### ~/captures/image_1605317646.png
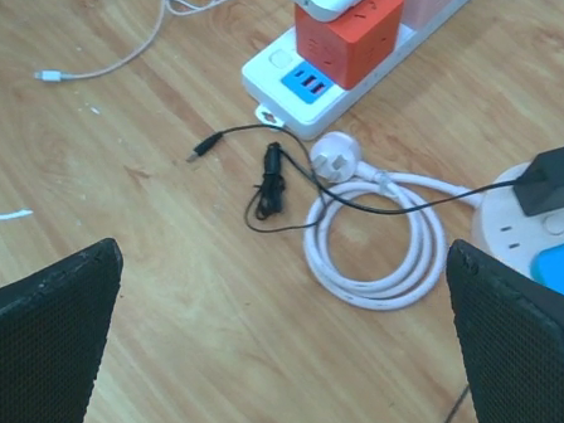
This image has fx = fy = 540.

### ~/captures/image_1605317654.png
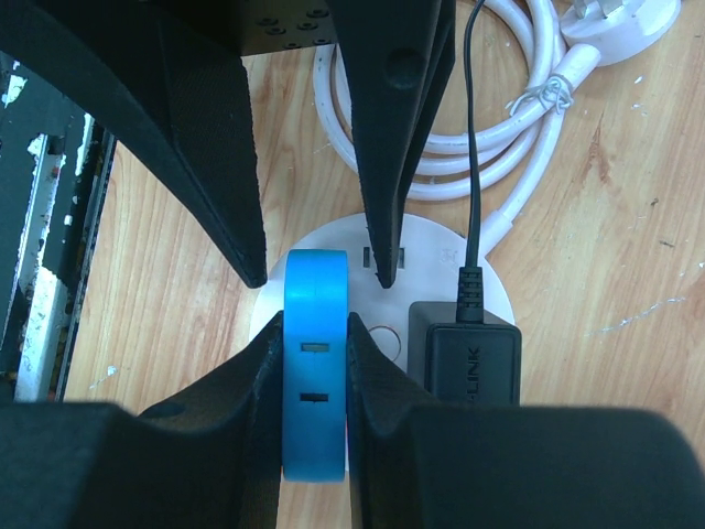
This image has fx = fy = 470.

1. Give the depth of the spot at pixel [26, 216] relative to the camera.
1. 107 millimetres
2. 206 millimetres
2
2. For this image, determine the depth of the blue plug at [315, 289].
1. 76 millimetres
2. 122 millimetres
2
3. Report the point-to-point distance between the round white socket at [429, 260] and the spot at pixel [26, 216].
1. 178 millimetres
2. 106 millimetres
1
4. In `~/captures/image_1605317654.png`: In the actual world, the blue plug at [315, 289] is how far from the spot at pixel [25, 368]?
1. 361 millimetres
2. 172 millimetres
2
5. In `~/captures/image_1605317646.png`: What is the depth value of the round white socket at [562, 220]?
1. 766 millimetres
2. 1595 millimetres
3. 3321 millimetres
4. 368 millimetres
4
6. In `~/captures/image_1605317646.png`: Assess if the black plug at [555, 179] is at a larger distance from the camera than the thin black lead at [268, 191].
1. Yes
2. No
2
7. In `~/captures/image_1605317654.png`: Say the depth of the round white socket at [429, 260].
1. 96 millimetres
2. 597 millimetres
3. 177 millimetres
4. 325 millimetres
3
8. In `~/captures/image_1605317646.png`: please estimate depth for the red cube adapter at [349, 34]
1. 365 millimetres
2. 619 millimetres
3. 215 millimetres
1
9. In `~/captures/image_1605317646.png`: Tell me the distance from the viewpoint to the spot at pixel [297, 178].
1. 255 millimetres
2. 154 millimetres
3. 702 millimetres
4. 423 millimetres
4
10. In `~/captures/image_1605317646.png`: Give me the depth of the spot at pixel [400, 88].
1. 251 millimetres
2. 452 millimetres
2
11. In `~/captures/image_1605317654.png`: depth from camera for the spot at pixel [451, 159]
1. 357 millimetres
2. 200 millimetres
2
